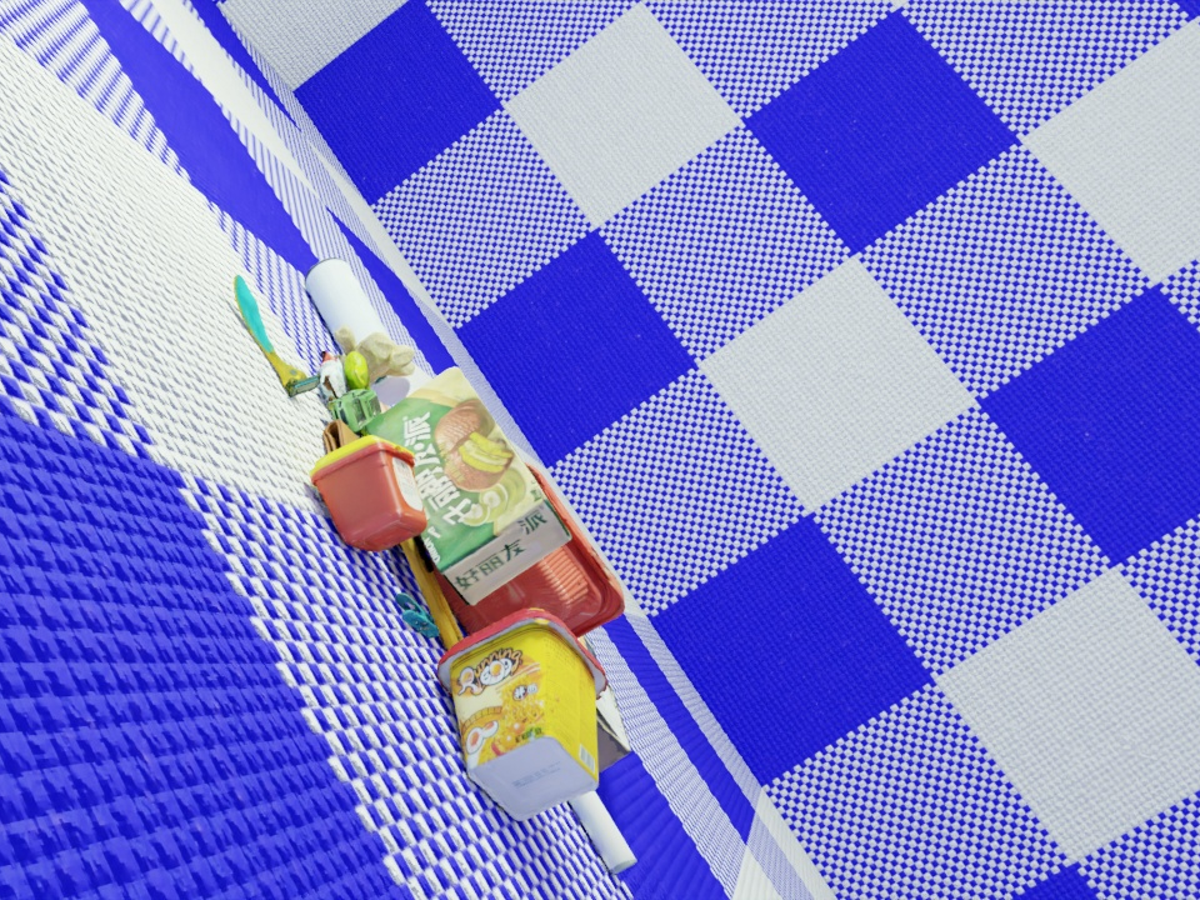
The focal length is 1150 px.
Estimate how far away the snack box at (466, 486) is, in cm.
107.8
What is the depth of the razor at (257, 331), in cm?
110.9
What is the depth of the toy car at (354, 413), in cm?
118.0
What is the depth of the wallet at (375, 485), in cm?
109.6
